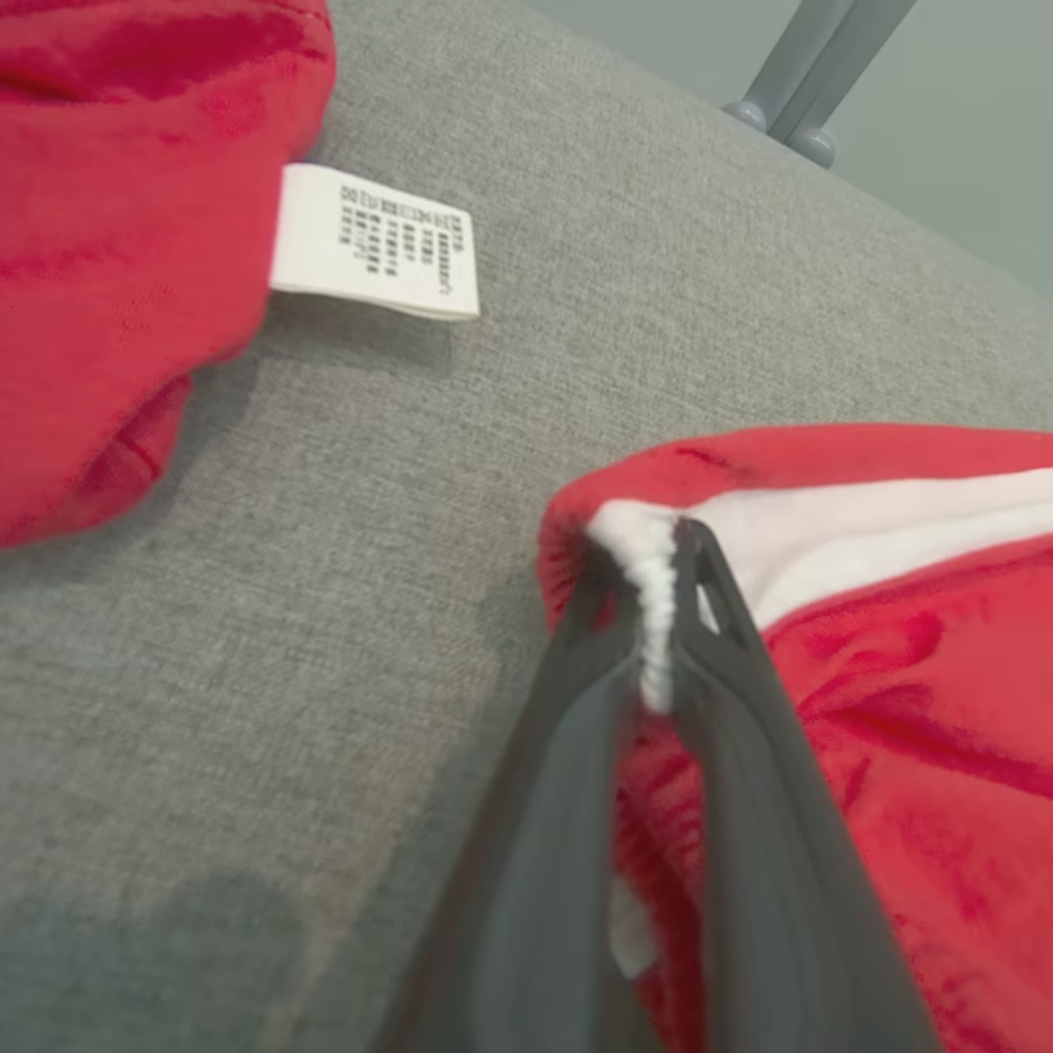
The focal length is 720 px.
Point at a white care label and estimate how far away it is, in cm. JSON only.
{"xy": [372, 246], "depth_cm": 11.5}
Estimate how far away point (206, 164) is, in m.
0.107
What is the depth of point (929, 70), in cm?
51.6
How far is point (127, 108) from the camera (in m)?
0.104
